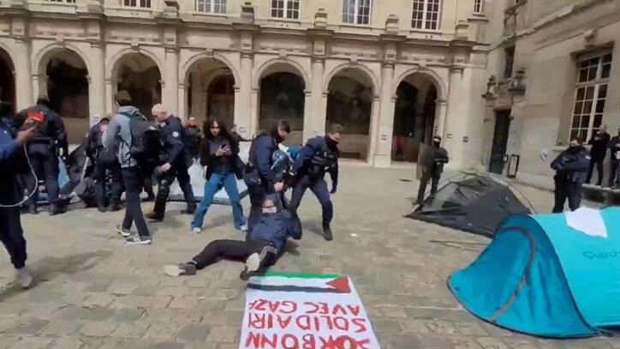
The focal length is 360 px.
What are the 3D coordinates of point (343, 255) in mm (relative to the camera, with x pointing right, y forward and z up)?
(481, 5142, -1157)

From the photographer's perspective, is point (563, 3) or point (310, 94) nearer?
point (563, 3)

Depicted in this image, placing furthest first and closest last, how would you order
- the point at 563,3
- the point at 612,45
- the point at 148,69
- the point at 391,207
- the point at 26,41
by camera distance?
the point at 148,69 → the point at 26,41 → the point at 563,3 → the point at 612,45 → the point at 391,207

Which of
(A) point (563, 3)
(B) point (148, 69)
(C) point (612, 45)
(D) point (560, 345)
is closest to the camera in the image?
(D) point (560, 345)

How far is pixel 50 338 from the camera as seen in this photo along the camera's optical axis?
2827 mm

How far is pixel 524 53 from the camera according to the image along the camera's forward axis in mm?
15272

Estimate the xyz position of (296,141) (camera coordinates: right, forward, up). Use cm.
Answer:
(-82, 2246, 207)

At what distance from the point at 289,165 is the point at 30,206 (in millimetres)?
4944

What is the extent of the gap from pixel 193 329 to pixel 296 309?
926mm

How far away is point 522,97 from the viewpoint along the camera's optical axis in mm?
15088

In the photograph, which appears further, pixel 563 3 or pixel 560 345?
pixel 563 3

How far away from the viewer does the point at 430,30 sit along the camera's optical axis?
18868 millimetres

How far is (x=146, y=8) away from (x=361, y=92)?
12.5m

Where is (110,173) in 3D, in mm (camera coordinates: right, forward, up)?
(-3926, 7101, 17)

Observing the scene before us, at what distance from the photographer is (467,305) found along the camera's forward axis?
3713 mm

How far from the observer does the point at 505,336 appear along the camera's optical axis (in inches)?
126

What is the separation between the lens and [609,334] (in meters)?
3.24

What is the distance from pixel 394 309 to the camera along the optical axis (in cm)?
361

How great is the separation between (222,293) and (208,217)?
3371 millimetres

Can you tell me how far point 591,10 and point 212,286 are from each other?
14.4 meters

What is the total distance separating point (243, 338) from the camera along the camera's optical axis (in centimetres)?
294

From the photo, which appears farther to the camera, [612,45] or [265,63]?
[265,63]

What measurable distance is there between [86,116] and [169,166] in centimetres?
1959
